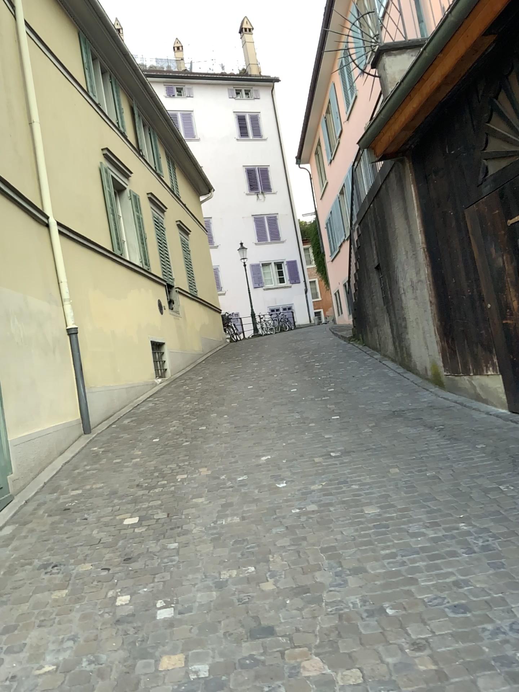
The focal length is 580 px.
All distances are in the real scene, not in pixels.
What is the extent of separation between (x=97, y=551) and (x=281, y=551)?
1227 mm

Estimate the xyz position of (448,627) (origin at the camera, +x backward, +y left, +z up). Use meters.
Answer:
(-2.39, -0.78, -1.17)

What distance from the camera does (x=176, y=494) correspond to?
4.69m

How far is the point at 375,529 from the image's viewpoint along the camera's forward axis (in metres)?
3.45

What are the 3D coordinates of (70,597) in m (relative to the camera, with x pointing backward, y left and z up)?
(-3.08, 1.02, -1.35)

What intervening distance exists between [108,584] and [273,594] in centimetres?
98

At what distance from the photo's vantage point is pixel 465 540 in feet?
10.4

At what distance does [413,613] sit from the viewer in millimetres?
2520

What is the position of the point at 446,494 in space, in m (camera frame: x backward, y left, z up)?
(-3.86, -1.24, -1.01)

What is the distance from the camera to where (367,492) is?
13.5 ft

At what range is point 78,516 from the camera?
177 inches

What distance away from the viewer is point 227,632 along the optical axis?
2.56 meters

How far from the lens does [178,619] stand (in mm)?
2725

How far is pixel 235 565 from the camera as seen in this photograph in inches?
127
